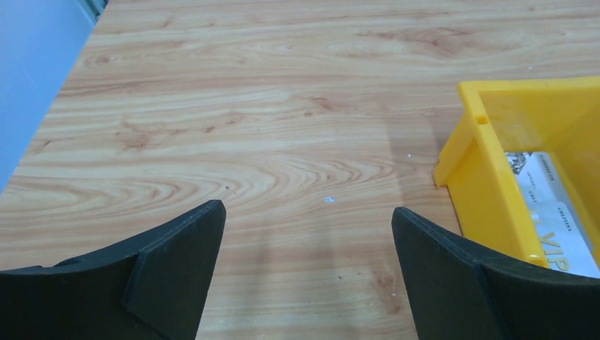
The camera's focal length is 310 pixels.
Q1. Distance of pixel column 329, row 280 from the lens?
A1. 21.3 centimeters

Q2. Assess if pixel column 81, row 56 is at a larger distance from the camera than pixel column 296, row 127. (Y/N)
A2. Y

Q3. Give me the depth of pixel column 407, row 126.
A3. 28.4 centimeters

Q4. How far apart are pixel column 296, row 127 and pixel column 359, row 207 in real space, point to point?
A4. 9.9 centimeters

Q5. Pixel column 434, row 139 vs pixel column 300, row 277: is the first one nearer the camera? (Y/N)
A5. N

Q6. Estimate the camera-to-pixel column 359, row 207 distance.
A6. 24.2 centimeters

